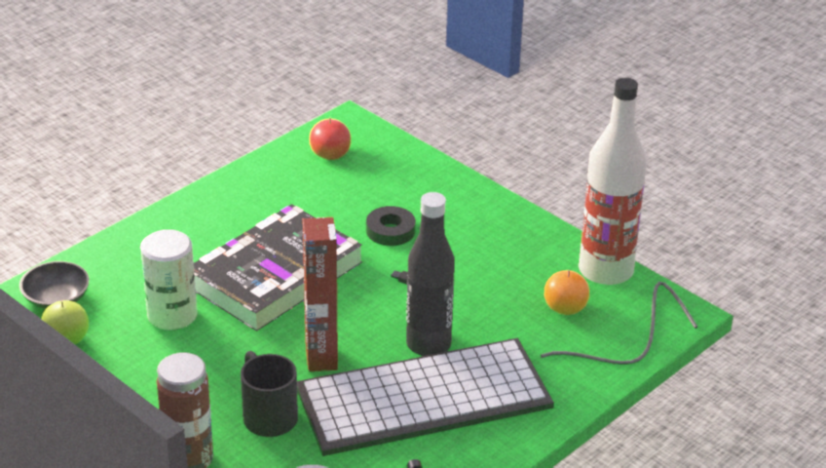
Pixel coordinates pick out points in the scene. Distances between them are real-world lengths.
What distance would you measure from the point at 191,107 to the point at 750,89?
4.211ft

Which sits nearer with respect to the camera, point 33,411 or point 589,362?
point 33,411

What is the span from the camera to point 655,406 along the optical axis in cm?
315.9

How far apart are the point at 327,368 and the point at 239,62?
6.388 feet

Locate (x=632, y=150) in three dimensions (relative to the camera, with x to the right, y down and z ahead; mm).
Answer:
(287, -109, 2274)

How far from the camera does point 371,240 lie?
8.066ft

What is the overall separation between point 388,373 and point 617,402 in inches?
11.49

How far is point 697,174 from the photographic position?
3746mm

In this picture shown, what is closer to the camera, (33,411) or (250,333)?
(33,411)

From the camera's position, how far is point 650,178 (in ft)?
12.232

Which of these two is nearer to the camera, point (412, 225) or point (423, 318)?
point (423, 318)

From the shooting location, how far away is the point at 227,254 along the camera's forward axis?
2376 millimetres

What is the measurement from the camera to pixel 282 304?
2.320 metres

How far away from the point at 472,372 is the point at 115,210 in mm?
1568

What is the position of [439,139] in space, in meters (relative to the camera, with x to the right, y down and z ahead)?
(0.059, -0.207, 3.832)

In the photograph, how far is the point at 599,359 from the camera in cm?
225.9

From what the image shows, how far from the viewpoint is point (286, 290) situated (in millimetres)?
2318

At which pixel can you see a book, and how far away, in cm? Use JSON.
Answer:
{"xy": [265, 268], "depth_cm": 235.4}
